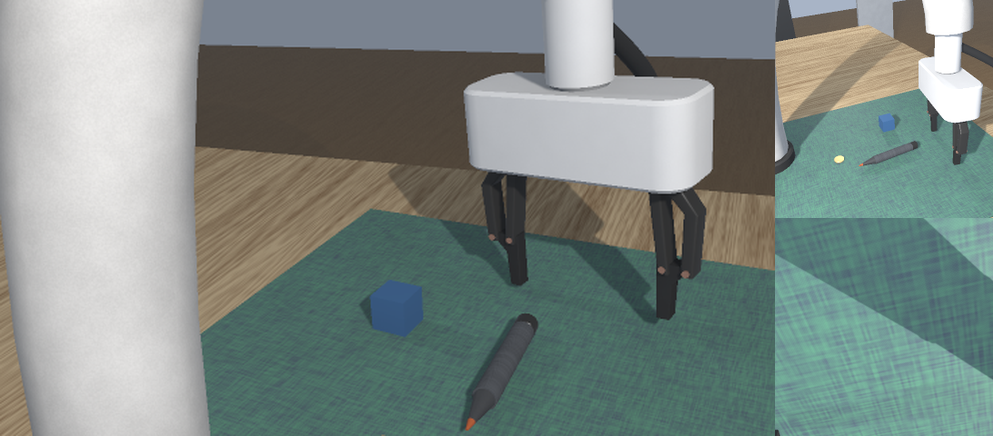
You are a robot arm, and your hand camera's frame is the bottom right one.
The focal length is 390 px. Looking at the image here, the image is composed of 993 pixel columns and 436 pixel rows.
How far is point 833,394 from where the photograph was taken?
0.136 m

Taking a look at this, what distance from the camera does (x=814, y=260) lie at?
10.4 centimetres

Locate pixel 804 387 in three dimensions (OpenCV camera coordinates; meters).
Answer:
(-0.027, 0.021, 0.132)

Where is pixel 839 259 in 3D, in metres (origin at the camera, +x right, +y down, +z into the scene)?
(-0.012, -0.018, 0.104)

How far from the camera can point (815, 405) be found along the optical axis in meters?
0.138

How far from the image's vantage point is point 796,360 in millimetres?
125

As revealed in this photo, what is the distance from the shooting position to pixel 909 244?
10.2cm

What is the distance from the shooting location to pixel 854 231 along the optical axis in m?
0.099

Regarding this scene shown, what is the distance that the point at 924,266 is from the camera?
0.106 meters

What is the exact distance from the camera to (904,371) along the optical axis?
0.428 ft

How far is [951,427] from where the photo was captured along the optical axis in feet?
0.495
